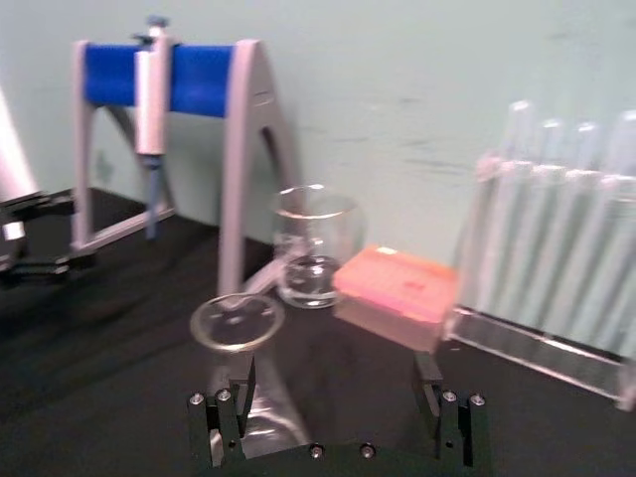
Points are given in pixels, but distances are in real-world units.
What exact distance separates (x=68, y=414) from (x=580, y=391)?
17.16 inches

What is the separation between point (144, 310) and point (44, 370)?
108mm

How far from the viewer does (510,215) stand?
37.9cm

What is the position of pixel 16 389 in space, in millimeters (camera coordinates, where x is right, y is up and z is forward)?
(-265, -133, 344)

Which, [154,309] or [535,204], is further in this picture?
[154,309]

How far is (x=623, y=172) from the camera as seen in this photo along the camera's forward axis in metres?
0.312

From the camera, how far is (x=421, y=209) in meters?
0.429

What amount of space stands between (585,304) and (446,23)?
294mm

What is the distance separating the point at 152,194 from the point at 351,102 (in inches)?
9.59

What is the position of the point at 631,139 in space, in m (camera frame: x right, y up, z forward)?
(0.248, 0.078, 0.305)

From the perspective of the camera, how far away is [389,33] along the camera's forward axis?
0.374m

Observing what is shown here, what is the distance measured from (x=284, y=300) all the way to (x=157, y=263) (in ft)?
0.650

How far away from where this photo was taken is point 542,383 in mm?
346

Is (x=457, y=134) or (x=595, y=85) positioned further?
(x=457, y=134)

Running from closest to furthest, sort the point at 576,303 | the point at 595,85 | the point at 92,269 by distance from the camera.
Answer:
the point at 595,85
the point at 576,303
the point at 92,269

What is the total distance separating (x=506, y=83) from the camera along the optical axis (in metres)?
0.338

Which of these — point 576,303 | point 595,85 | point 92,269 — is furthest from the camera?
point 92,269

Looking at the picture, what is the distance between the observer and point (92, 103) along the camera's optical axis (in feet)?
1.674

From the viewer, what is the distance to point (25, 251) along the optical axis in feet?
1.123

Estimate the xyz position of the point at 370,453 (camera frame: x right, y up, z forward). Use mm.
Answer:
(15, -60, 109)

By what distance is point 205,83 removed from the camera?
395 millimetres

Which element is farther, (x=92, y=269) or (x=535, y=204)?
(x=92, y=269)

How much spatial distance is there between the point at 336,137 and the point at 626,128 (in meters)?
0.266
